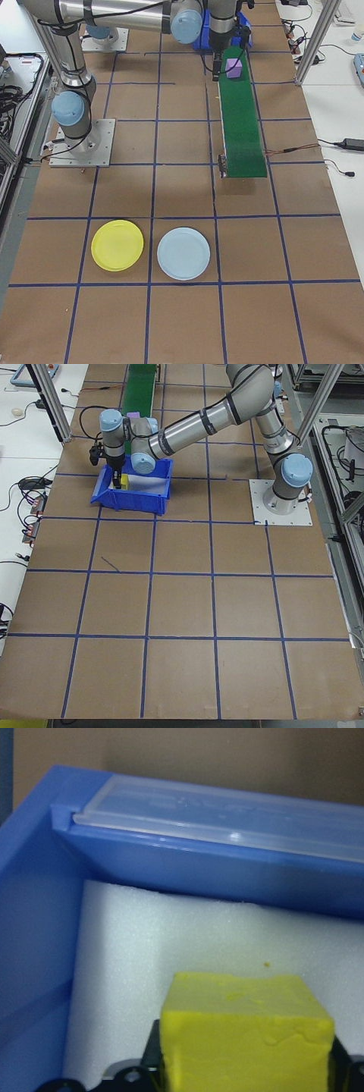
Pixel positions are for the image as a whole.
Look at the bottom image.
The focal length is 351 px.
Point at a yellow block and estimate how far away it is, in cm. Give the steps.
Location: (246, 1031)
Endpoints: (159, 1031), (334, 1031)
Span in the image = 334 - 159 = 175 px
Real span ≈ 6.0 cm
Distance = focal length × real span / span in the image = 351 × 6.0 / 175 = 12.0 cm
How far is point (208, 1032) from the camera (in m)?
0.121
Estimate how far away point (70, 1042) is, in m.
0.184
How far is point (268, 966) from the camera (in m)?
0.177
